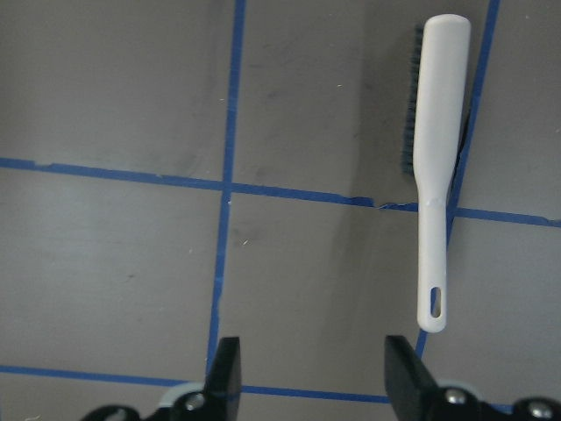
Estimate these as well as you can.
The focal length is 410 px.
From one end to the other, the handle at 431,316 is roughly 4.7 inches.
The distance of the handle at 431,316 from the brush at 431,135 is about 6.4 inches.
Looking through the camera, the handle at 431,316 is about 14.6 inches away.
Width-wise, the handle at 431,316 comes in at 0.9 inches.
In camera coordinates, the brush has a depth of 14.1 inches.
